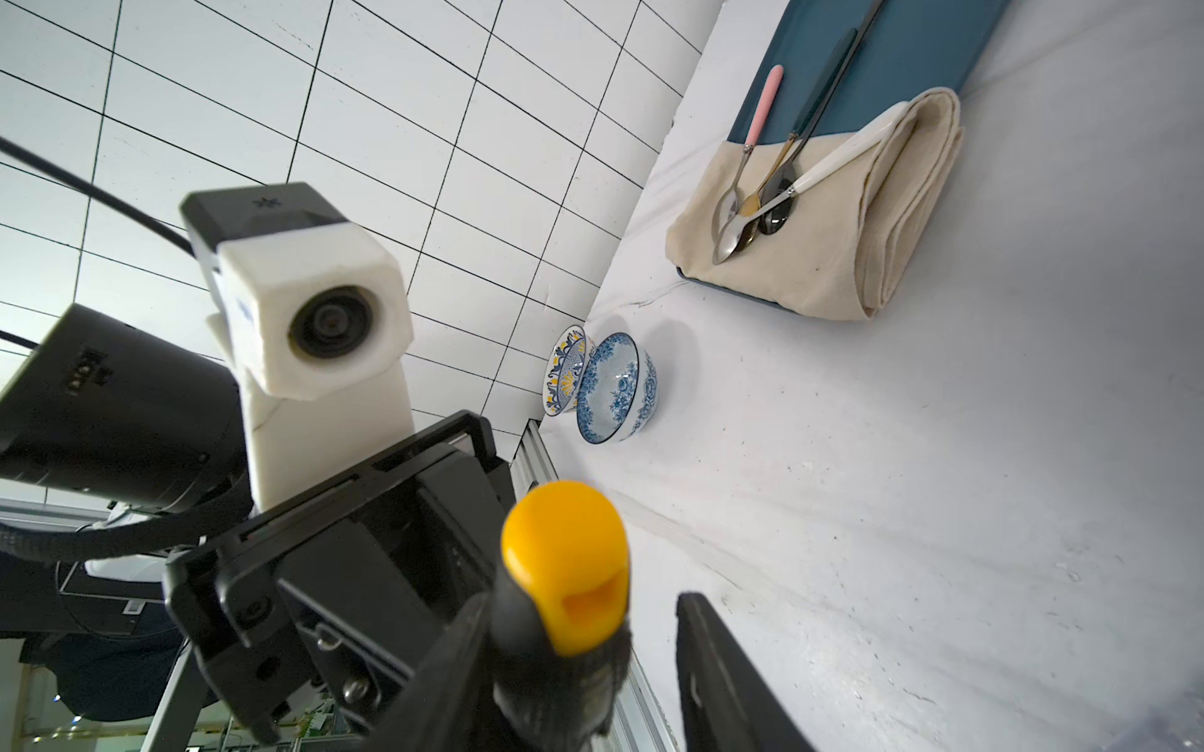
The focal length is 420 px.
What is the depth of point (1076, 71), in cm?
23.1
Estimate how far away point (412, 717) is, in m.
0.062
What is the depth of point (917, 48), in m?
0.317
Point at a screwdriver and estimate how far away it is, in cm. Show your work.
Pixel: (558, 622)
Edge pixels: (491, 618), (627, 615)
Size in pixels = √((627 - 491)² + (618 - 615)²) = 136 px
Physical size ≈ 2.4 cm
Depth = focal length · physical size / size in pixels = 420 · 2.4 / 136 = 7.4 cm
